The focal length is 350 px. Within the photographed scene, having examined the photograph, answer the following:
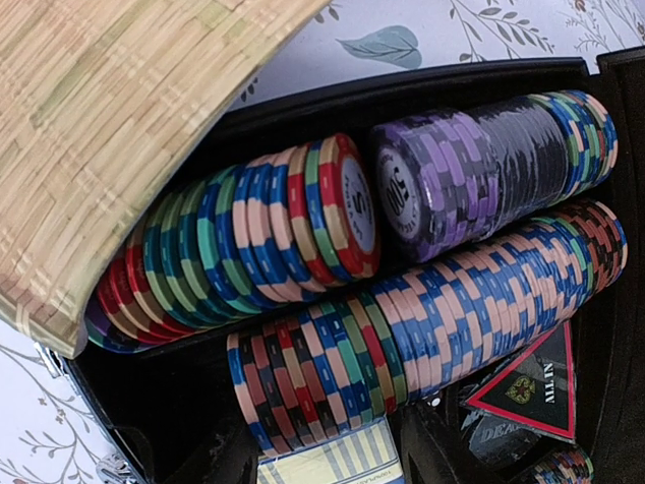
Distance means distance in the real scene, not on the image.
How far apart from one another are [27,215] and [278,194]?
61 millimetres

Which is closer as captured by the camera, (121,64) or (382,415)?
(121,64)

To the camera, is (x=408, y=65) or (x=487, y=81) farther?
(x=408, y=65)

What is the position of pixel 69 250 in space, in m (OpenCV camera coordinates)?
(-0.056, 0.002, 0.062)

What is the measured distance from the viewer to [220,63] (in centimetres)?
6.5

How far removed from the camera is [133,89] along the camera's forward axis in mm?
65

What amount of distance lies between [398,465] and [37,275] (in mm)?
97

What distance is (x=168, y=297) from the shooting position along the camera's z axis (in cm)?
7.4

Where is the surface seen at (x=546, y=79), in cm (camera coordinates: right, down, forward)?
(7.9, -5.7, 9.5)

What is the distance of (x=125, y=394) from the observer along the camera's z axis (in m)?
0.081

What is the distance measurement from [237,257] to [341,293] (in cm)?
3.3

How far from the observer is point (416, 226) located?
86mm

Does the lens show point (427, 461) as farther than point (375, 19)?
No

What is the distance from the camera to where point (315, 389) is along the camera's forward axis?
80 mm

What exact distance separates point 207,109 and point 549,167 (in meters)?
0.092

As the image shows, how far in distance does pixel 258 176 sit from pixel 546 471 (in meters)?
0.205

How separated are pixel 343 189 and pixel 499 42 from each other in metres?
0.112

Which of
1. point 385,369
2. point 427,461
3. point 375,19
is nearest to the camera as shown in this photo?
point 427,461

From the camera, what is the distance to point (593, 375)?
0.403 feet

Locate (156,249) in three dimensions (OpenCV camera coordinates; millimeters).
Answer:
(-37, 2, 72)

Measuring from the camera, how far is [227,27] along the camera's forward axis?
0.211 ft

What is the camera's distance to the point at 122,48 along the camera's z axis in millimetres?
65

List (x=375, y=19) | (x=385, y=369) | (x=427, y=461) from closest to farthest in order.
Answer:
(x=427, y=461) → (x=385, y=369) → (x=375, y=19)
